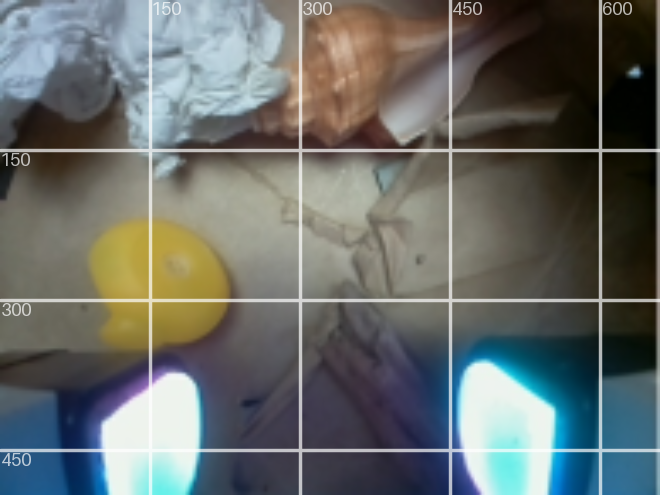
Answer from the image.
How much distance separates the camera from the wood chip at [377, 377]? 8.1 centimetres
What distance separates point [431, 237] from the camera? 9.8 centimetres
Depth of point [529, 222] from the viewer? 9.6 centimetres
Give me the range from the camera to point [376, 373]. 8.2 centimetres
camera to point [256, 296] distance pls 10.0 centimetres
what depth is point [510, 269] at 9.7 centimetres
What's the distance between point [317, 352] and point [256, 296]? 2.4 centimetres
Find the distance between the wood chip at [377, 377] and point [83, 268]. 8.8 centimetres
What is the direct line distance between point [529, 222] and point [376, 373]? 6.2 centimetres
